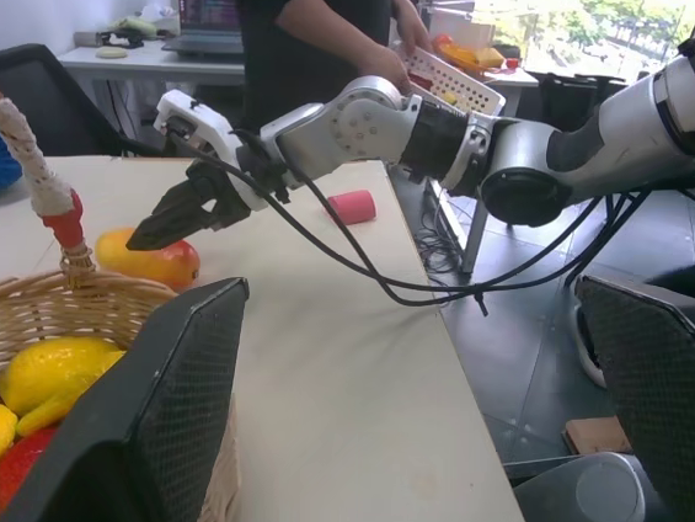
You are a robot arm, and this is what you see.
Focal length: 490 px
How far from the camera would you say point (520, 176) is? 0.357 m
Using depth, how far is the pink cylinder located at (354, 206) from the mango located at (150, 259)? 0.245 m
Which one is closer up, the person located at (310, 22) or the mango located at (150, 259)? the mango
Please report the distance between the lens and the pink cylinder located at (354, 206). 0.584 m
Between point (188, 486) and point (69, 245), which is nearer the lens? point (188, 486)
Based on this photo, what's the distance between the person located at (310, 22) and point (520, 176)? 0.666 m
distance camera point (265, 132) 0.395 m
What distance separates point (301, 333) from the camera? 0.411 m
